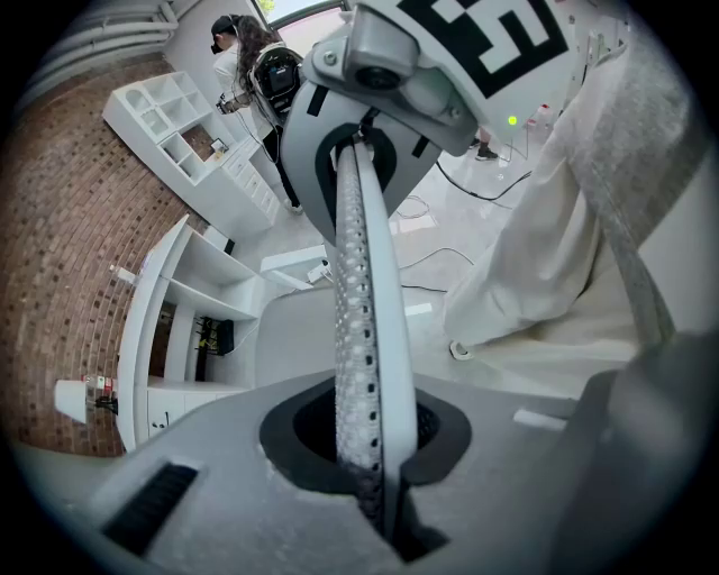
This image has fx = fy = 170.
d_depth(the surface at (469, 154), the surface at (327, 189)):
121.5 centimetres
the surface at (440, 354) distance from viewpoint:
74.2 centimetres
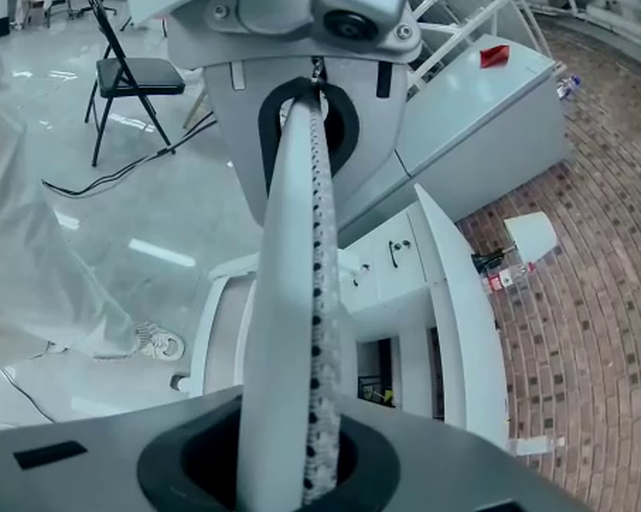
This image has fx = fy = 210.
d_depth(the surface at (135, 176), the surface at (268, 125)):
69.3 centimetres
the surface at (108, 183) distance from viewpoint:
68.0 centimetres
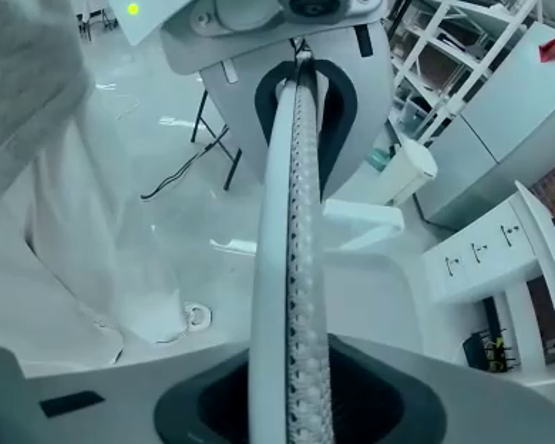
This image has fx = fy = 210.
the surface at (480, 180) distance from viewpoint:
95.6 centimetres
